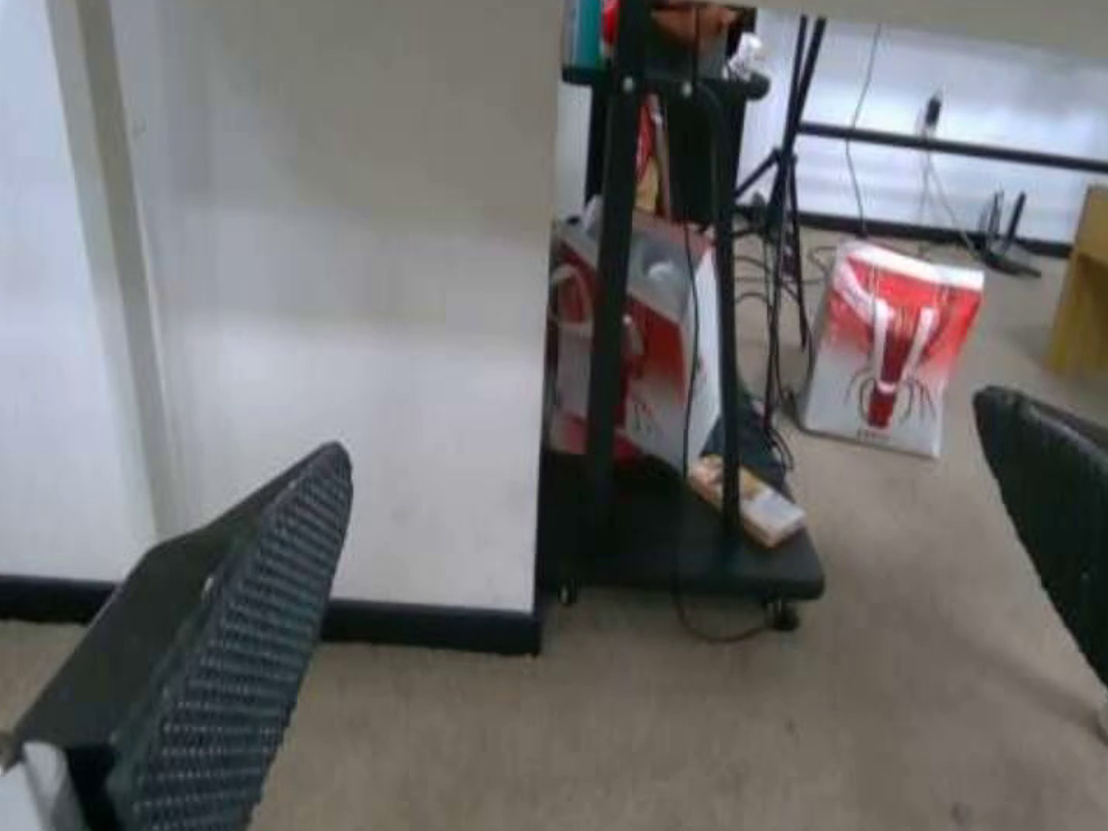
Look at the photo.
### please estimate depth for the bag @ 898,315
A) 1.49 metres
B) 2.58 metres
A)

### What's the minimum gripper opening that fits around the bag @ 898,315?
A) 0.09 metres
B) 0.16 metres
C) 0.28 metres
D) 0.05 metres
C)

